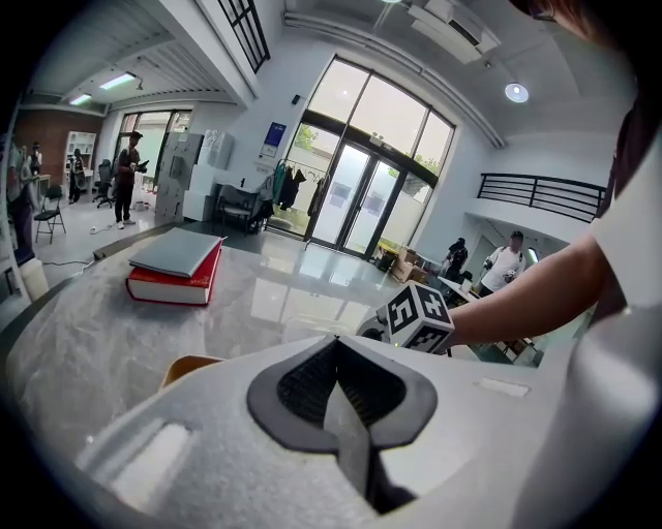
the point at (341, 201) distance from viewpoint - 3.35 metres.
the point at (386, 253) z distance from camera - 3.52 metres.
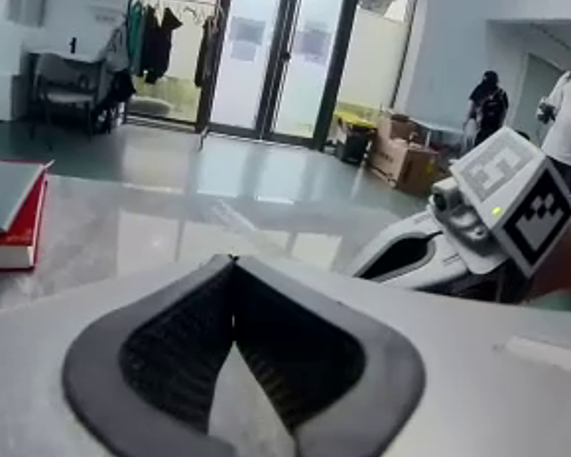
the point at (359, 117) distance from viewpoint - 3.81 metres.
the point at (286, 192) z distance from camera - 2.69 metres.
